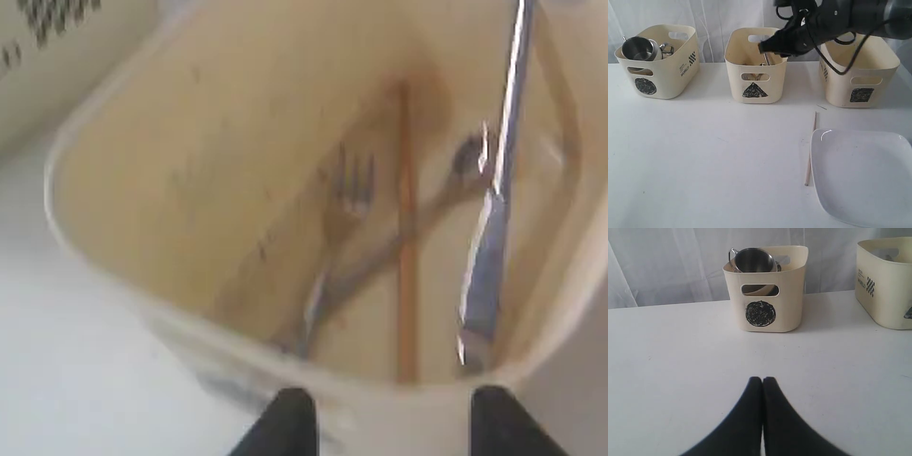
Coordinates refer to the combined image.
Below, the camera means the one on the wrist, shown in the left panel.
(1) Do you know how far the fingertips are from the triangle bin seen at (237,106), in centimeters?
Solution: 22.5 centimeters
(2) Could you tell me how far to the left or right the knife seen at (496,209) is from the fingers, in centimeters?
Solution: 6.7 centimeters right
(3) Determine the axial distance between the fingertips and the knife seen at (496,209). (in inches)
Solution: 11.2 inches
